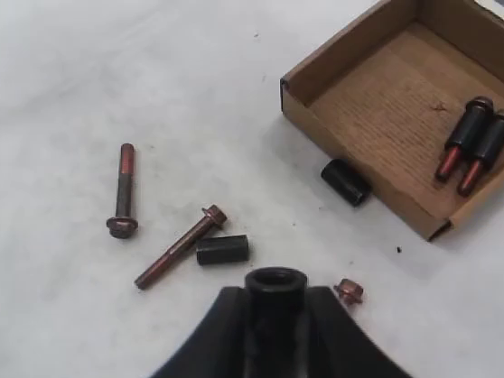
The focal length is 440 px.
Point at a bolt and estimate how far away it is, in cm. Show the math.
Position in the image: (178, 246)
Endpoints: (134, 281), (221, 210)
Size in the image = sqrt((221 - 134)^2 + (281 - 210)^2) = 112 px
True size: about 7.3 cm
Depth = focal length * true size / size in the image = 440 * 7.3 / 112 = 28.7 cm
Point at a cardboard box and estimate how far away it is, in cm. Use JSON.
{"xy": [384, 100], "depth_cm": 34.8}
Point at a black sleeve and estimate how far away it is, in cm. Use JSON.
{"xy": [275, 346], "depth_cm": 10.7}
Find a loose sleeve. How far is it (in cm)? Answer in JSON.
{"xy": [222, 250], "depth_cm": 28.9}
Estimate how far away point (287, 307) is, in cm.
10.5
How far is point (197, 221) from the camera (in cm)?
31.4
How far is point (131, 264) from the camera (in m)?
0.30
